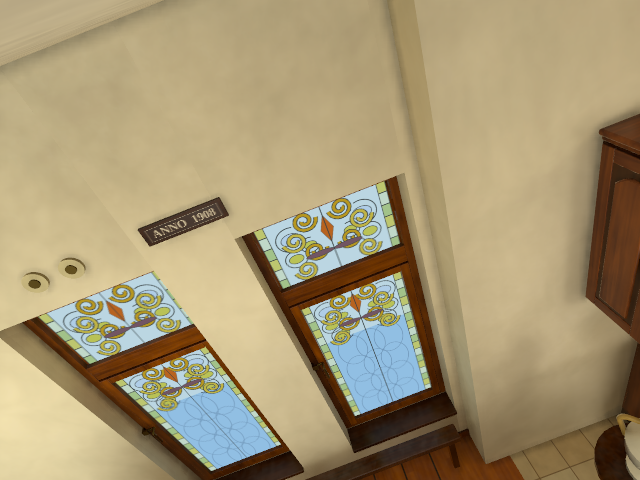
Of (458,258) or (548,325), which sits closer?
(458,258)

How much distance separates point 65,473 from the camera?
2163 millimetres

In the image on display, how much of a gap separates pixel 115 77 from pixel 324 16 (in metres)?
0.665

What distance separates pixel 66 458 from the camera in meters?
2.097

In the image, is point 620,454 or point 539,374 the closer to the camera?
point 620,454

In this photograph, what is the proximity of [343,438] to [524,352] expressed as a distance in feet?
4.083

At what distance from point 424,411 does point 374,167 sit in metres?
1.870

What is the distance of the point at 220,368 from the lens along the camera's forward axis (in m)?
2.161

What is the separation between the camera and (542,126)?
4.340ft

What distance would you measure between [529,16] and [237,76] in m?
0.880

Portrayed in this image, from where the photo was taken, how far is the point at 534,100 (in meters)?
1.265

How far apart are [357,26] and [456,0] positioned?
31.4 centimetres

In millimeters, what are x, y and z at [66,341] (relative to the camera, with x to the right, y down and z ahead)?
(-1214, 486, 1882)

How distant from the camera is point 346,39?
126.3cm

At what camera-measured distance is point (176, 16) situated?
1.142m

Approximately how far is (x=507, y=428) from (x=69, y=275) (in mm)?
2519

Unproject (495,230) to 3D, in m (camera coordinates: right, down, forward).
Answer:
(0.684, -0.037, 1.531)

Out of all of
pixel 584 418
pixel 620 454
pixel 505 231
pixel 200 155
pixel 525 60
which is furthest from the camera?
pixel 584 418

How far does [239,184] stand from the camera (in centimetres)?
145.7

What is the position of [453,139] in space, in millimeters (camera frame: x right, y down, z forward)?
(436, -328, 1284)

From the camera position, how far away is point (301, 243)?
1.844 meters

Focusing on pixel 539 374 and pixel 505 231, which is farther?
pixel 539 374

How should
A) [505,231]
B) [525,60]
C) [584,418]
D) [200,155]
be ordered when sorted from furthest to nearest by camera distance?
[584,418] → [505,231] → [200,155] → [525,60]
